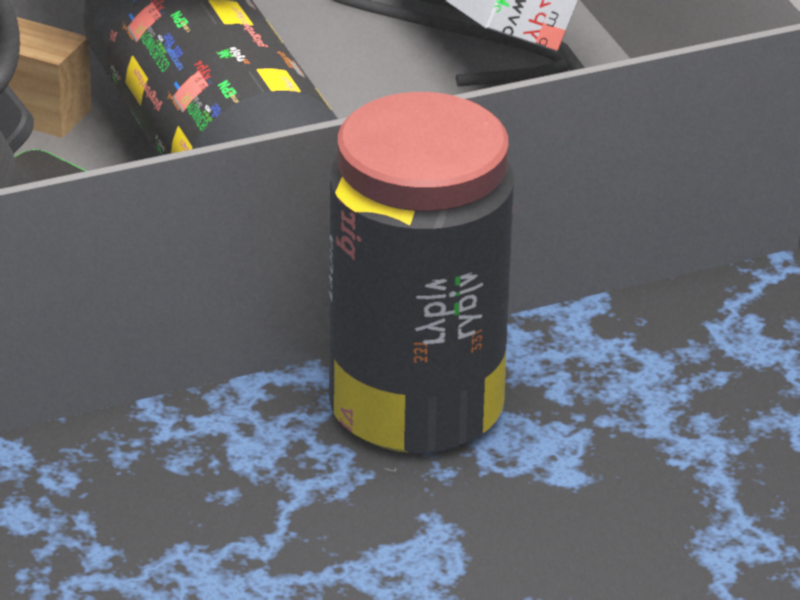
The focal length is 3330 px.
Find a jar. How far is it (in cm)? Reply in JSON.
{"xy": [419, 271], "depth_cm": 134.4}
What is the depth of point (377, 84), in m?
1.635
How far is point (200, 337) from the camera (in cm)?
142.6
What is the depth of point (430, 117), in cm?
136.1
